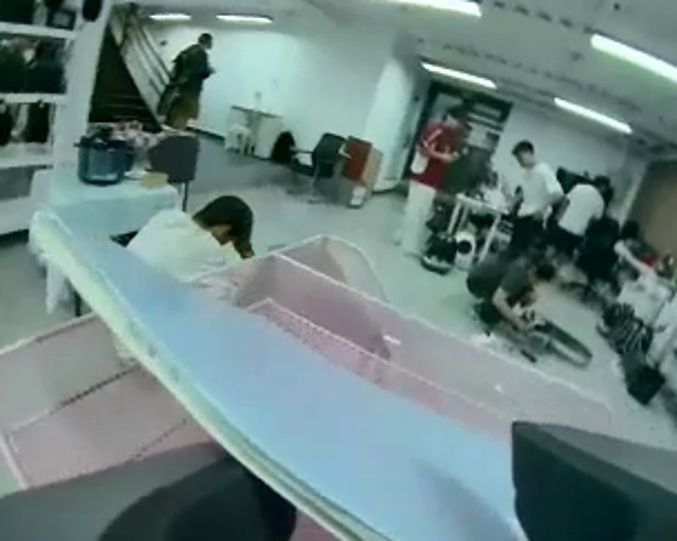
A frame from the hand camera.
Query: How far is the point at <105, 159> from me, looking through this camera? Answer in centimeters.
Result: 154.8 cm.
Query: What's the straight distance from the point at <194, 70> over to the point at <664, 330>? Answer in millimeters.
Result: Best guess: 5978 mm.
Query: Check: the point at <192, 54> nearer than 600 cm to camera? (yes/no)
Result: yes
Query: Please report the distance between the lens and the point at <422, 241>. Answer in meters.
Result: About 3.675 m from the camera.
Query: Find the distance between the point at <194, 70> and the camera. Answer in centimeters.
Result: About 386.8 cm.
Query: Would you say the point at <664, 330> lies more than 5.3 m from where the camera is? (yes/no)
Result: no
